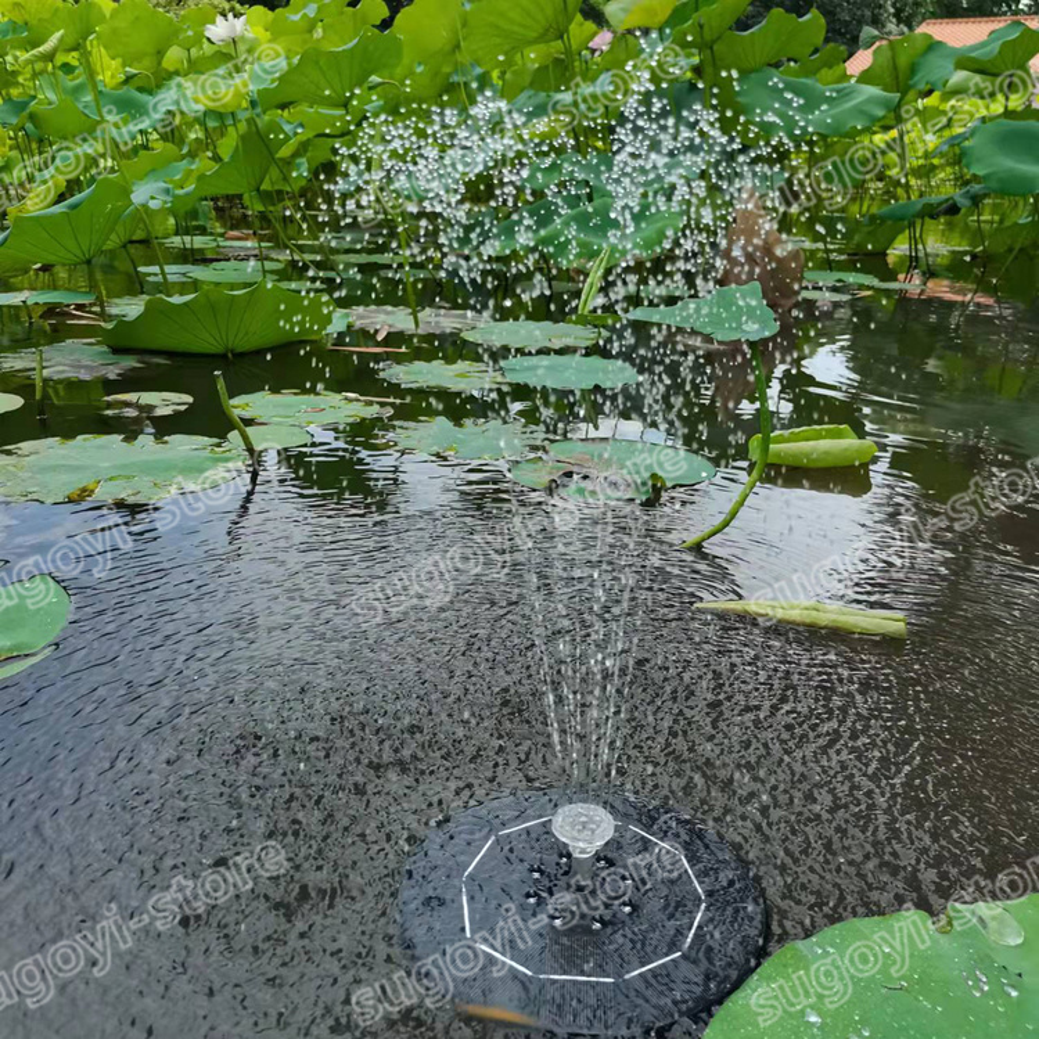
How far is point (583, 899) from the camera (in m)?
0.771
